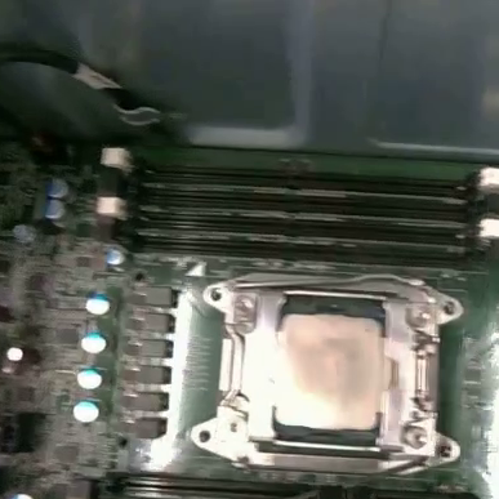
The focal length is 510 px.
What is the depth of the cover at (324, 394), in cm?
19.7
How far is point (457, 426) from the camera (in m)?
0.201
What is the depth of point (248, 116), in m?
0.199
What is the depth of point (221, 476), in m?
0.198
